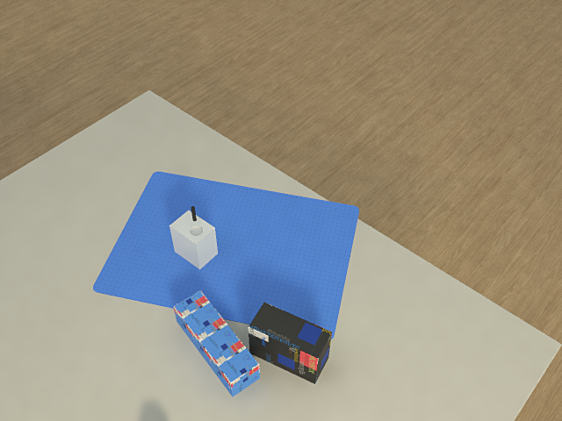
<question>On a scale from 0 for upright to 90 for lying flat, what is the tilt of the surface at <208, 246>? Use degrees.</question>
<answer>about 0°</answer>
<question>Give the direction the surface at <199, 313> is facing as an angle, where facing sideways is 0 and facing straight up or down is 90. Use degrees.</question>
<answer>about 90°</answer>
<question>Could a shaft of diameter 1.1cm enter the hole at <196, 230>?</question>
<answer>yep</answer>
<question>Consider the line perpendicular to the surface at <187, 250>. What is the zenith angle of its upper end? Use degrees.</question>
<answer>about 90°</answer>
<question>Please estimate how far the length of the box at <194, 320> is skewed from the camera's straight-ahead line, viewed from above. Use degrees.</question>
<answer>about 37°</answer>
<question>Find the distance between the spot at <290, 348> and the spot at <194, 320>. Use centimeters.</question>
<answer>about 17.3cm</answer>
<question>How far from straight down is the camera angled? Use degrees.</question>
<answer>about 42°</answer>
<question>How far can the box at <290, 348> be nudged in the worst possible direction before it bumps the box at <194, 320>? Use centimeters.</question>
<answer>about 1.3cm</answer>
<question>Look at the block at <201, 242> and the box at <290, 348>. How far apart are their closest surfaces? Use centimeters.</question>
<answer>about 17.6cm</answer>
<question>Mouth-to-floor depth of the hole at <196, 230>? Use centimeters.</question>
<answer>about 0.7cm</answer>
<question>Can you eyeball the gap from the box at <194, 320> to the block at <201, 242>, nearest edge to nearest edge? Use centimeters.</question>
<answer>about 8.0cm</answer>
